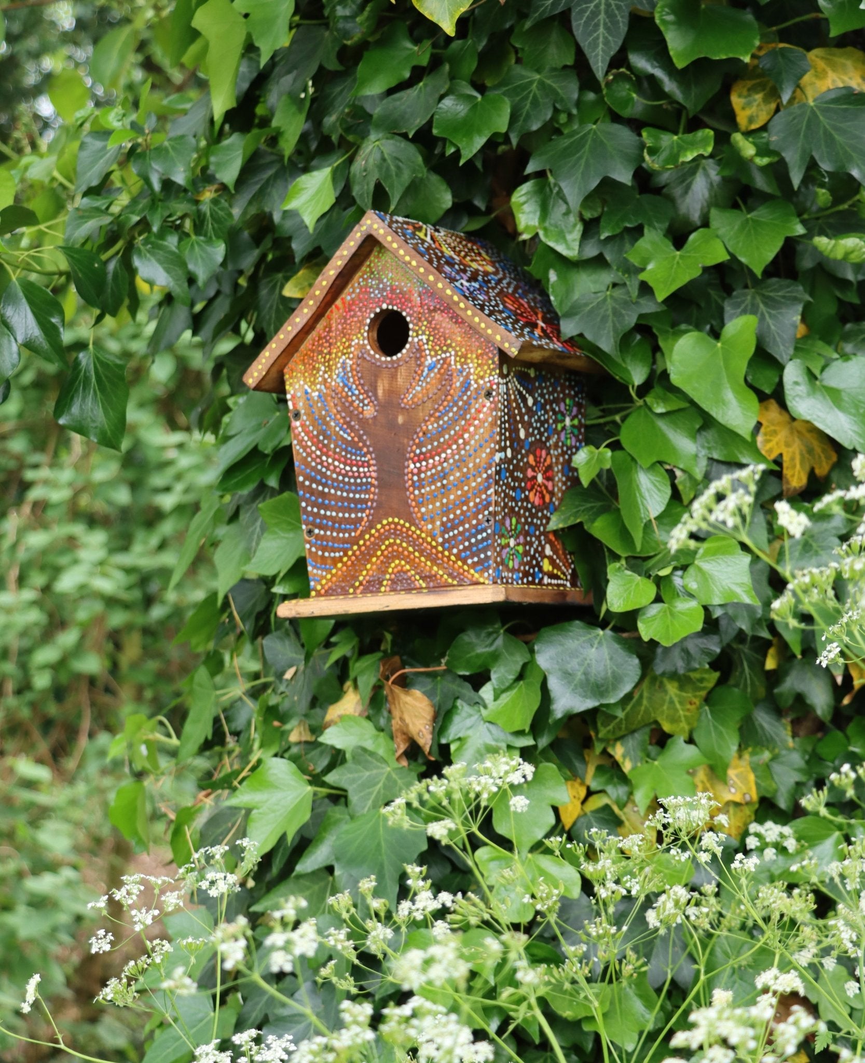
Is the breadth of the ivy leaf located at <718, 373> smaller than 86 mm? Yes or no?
yes
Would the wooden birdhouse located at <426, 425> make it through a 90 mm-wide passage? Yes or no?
no
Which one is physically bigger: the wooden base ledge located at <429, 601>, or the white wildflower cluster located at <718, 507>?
The wooden base ledge comes out bigger.
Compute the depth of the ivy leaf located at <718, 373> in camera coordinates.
The camera is 961 mm from the ivy leaf located at <718, 373>.
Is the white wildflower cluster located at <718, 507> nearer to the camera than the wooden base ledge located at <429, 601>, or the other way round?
The white wildflower cluster is closer.
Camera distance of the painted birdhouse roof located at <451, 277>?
Around 947 mm.
